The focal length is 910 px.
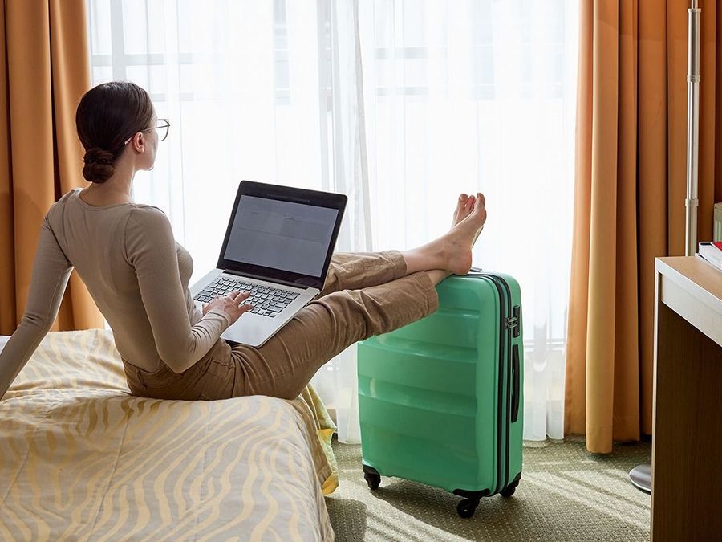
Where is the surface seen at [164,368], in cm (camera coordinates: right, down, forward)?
(-43, 21, 197)

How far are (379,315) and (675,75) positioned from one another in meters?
1.30

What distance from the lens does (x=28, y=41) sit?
2.83 meters

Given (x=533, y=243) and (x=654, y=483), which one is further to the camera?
(x=533, y=243)

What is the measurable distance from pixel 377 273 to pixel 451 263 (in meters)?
0.20

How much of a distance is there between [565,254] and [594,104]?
20.2 inches

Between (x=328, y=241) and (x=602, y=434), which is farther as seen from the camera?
(x=602, y=434)

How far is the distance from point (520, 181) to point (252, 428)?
1653mm

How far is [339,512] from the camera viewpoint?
8.38ft

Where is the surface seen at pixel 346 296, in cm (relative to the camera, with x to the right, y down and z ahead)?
(-4, 7, 233)

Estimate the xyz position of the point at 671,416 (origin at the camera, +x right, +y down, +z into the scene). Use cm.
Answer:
(71, 33, 212)

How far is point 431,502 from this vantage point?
2611 millimetres

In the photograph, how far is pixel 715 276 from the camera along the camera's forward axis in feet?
6.23

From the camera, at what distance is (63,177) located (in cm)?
291

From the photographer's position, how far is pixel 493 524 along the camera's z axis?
2464mm

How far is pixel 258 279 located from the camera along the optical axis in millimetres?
2388

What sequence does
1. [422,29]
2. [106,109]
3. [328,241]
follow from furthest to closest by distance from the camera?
[422,29]
[328,241]
[106,109]

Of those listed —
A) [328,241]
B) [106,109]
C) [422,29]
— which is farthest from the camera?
[422,29]

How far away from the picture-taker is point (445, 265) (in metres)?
2.49

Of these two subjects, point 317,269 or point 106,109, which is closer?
point 106,109

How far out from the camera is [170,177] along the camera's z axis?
118 inches

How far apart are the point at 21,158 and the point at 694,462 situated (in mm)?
2148

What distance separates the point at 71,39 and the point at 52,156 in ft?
1.24
